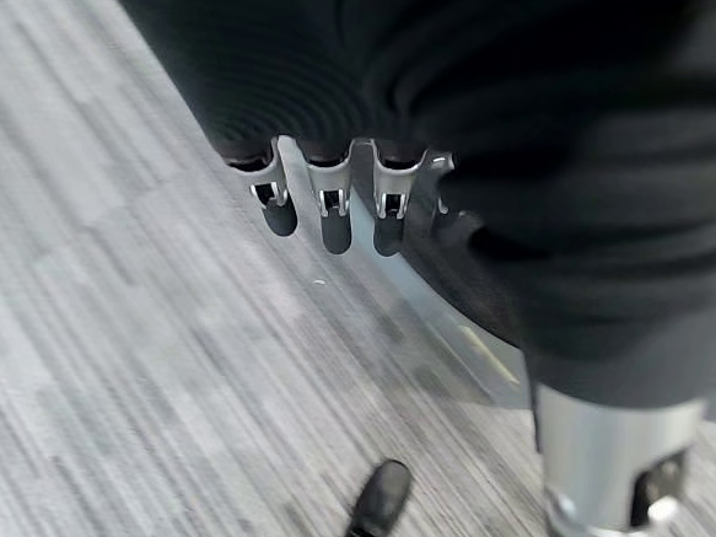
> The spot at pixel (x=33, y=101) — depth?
686 millimeters
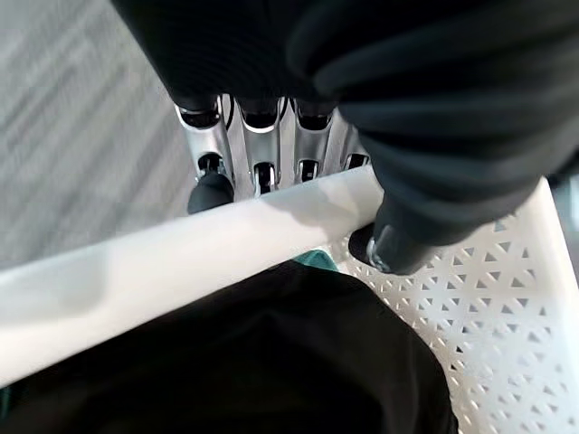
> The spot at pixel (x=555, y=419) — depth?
144 millimeters
